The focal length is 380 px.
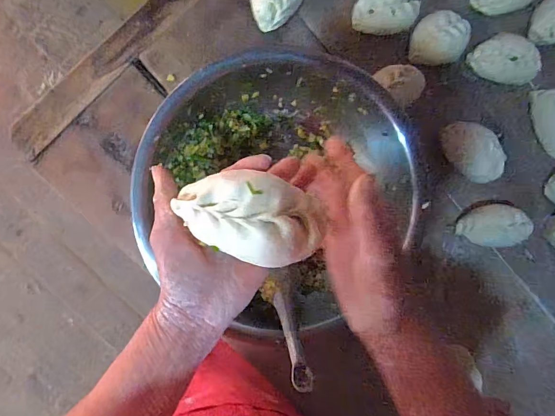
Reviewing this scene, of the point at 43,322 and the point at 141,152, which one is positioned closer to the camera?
the point at 141,152

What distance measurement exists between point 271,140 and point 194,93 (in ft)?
0.48

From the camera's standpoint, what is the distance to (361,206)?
0.861ft

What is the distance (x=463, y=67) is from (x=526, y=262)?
32.6cm

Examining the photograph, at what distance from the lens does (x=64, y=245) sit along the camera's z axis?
1.06 m

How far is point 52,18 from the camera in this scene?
1067 millimetres

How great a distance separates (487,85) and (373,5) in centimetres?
22.1

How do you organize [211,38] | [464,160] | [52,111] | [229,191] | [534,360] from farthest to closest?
[534,360], [464,160], [211,38], [52,111], [229,191]

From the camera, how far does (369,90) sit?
46.0cm

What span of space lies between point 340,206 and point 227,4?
0.33 meters

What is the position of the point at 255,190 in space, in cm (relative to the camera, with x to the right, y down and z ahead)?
(-1.5, -1.2, 24.9)

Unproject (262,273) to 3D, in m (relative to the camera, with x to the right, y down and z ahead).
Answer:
(-0.013, 0.051, 0.295)

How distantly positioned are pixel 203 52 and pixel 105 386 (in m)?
0.42

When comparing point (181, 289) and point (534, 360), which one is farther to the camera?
point (534, 360)

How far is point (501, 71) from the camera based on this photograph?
1.946 feet

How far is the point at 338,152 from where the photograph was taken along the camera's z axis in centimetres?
54.5

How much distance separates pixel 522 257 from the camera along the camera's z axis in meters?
0.64

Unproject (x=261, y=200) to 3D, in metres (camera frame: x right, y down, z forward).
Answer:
(-0.011, -0.005, 0.249)

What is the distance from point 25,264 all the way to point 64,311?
0.17 meters

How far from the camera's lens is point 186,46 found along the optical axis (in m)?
0.50

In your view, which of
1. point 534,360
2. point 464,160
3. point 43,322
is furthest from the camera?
point 43,322

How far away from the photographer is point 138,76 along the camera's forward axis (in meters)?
0.48

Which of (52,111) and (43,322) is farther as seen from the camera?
(43,322)
